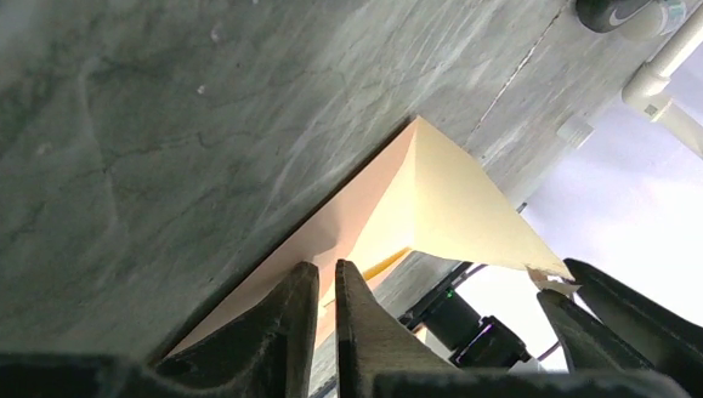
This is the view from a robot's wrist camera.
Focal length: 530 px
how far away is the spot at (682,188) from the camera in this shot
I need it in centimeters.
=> 74.5
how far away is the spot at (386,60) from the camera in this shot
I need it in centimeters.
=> 9.5
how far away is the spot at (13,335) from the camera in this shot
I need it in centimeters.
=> 7.1
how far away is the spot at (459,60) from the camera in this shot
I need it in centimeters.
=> 12.5
